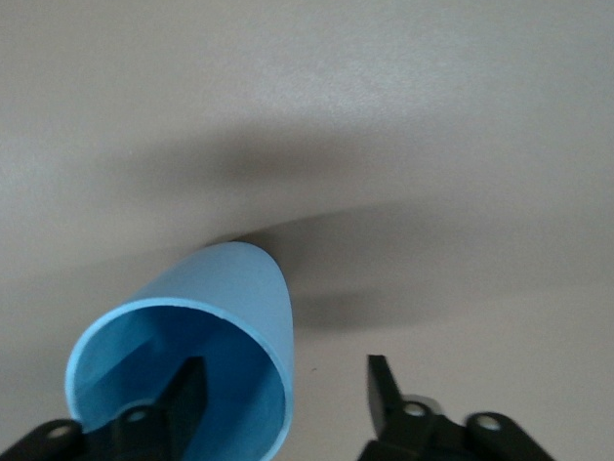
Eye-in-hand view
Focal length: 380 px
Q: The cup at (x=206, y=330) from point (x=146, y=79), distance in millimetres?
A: Close to 146 millimeters.
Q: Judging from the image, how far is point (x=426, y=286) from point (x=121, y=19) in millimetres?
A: Roughly 228 millimeters.
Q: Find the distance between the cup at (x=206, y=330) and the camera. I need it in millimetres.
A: About 224 millimeters.
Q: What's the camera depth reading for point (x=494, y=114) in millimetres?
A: Around 207 millimeters.
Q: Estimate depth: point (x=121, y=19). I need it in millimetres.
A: Somewhere near 199 millimeters.
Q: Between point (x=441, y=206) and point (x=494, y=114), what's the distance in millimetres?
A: I get 57 millimeters.
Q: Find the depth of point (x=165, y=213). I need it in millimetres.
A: Roughly 225 millimeters.
